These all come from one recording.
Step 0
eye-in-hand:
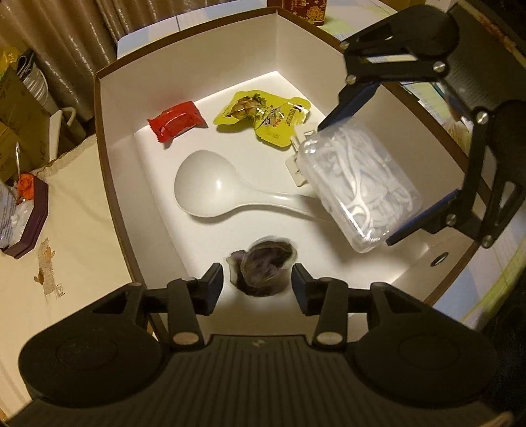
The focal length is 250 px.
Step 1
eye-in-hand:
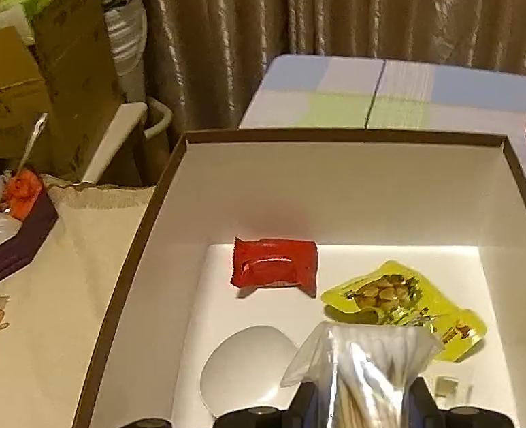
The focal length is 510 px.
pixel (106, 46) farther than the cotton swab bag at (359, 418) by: 120cm
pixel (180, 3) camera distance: 160cm
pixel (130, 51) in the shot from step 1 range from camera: 146cm
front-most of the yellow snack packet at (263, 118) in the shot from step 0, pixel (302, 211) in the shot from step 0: Pixel (302, 211) in the shot from step 0
